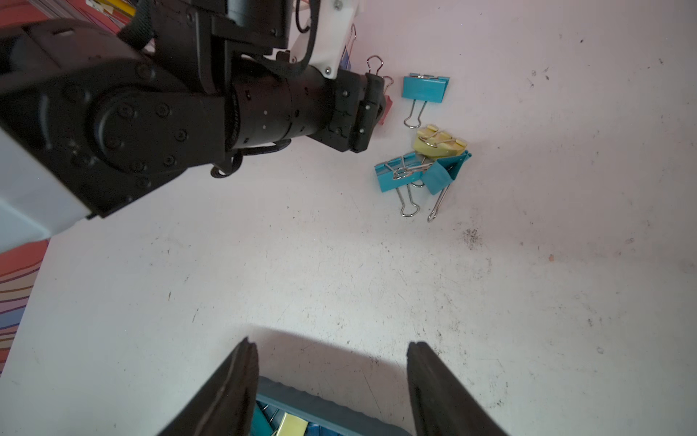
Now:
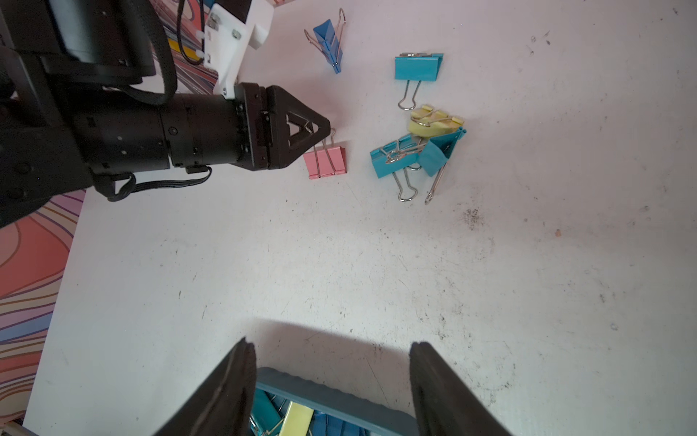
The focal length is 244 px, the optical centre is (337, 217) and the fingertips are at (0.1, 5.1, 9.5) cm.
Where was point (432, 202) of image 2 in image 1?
[434, 220]
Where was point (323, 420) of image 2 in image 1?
[316, 433]
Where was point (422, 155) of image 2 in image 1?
[426, 174]
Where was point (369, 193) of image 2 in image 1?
[372, 206]
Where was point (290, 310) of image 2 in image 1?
[286, 319]
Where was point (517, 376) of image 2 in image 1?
[509, 394]
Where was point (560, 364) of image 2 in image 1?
[550, 384]
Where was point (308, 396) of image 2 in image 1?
[302, 408]
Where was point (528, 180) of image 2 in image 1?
[525, 205]
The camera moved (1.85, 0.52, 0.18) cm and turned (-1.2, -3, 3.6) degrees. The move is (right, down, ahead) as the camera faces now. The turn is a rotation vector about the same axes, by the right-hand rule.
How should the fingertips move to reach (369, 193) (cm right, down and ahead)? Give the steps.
In image 1: (372, 206)
Lens distortion: small
Without the rotation = (372, 206) rotated by (1.2, 3, -3.6) degrees = (384, 198)
Shift in x = 384 - 369 = 15 px
Pixels from centre = 384 - 337 = 47 px
Depth = (focal length * move right - pixels from centre * move ahead) / shift = (244 * 1.85 - 47 * 0.18) / 15 = (451.4 - 8.46) / 15 = 442.94 / 15 = 29.5 cm
Right of the camera = (x - centre x) * depth / focal length = (369 - 337) * 29.5 / 244 = 3.9 cm
Down from the camera = (y - centre y) * depth / focal length = (193 - 217) * 29.5 / 244 = -2.9 cm
Offset = (right, down, depth) - fingertips = (3.9, -2.9, 29.5) - (0.1, 5.1, 9.5) = (3.8, -8.0, 20.0) cm
Is that point where the fingertips would close? no
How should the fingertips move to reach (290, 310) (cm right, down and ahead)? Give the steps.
In image 1: (286, 319)
Lens distortion: small
Without the rotation = (286, 319) rotated by (1.2, 3, -3.6) degrees = (306, 315)
Shift in x = 306 - 290 = 16 px
Pixels from centre = 306 - 337 = -31 px
Depth = (focal length * move right - pixels from centre * move ahead) / shift = (244 * 1.85 - (-31) * 0.18) / 16 = (451.4 - (-5.58)) / 16 = 456.98 / 16 = 28.6 cm
Right of the camera ≈ -5.5 cm
Down from the camera ≈ 10.1 cm
Offset = (right, down, depth) - fingertips = (-5.5, 10.1, 28.6) - (0.1, 5.1, 9.5) = (-5.6, 5.0, 19.1) cm
Is that point where the fingertips would close? no
